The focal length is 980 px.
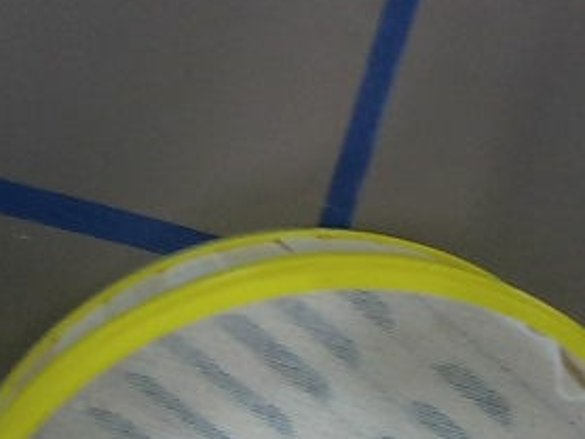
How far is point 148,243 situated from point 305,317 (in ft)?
0.20

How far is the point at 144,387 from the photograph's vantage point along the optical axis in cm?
25.0

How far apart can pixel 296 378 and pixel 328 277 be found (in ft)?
0.09

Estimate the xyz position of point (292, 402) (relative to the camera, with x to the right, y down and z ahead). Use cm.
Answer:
(0.0, 4.8, 25.5)

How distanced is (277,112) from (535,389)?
110mm

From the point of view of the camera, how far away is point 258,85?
0.29m

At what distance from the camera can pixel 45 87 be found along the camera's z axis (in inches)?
11.17

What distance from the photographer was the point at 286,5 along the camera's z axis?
29.5cm

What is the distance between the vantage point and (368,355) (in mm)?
256

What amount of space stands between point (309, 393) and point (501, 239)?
3.69 inches

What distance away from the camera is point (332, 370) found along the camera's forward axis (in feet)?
0.84

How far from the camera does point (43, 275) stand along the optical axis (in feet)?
0.94

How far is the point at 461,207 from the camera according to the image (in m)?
0.31

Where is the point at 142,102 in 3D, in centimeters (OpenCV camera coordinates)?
(-4.4, -3.4, 28.9)

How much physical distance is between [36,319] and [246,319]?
0.242 ft

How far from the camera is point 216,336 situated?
0.824ft

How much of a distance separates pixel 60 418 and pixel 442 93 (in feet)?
0.49

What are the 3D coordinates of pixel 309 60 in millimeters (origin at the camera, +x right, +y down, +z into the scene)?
(5, -47, 297)
